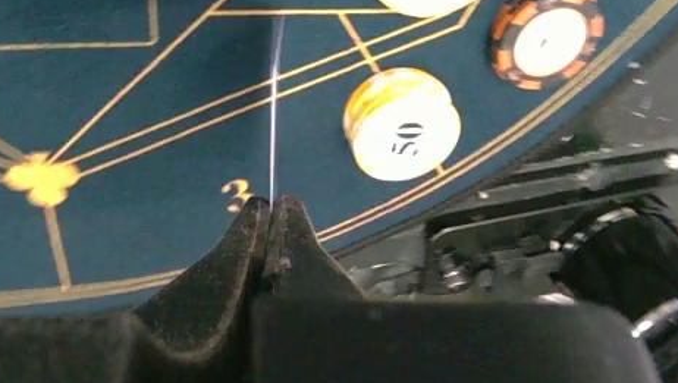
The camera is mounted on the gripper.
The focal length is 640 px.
Which of the spot at pixel x=473, y=170 and the spot at pixel x=499, y=71 is the camera farther from? the spot at pixel x=473, y=170
Give me the depth of the spot at pixel x=141, y=288. 28.3 centimeters
Compute the depth of the spot at pixel x=247, y=8 in camera coordinates. 20.4 centimeters
